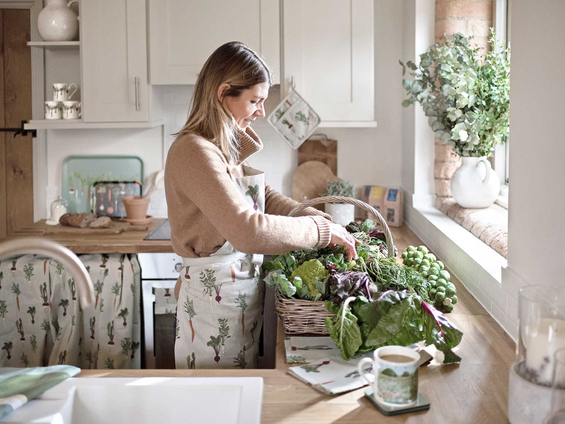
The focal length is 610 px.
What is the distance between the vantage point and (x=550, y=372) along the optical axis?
3.52 feet

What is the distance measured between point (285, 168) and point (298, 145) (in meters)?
0.33

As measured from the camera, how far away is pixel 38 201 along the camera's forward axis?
3.52m

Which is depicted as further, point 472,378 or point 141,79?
point 141,79

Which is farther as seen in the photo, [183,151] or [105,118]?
[105,118]

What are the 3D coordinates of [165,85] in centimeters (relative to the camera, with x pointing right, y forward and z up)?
(-65, 343, 71)

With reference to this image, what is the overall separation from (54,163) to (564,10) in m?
2.94

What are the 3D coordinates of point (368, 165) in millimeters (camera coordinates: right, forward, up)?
(500, 3529, 268)

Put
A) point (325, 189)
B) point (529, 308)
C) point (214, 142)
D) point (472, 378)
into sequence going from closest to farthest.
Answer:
1. point (529, 308)
2. point (472, 378)
3. point (214, 142)
4. point (325, 189)

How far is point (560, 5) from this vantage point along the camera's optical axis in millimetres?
1278

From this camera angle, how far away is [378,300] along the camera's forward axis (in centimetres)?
143

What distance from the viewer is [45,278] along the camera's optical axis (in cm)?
278

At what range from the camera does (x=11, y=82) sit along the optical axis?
3462 mm

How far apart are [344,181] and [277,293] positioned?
185 cm

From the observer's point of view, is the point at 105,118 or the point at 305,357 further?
the point at 105,118

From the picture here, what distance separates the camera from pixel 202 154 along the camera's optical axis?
5.15ft

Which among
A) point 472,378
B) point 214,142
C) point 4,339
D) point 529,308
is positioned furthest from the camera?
point 4,339

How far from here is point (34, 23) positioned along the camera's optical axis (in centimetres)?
339

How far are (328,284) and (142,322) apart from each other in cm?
151

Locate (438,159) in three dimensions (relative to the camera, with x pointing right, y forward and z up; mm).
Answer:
(793, 3092, 270)

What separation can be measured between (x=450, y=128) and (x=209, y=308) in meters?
1.39

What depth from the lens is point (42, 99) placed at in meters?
3.44

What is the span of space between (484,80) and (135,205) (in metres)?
1.81
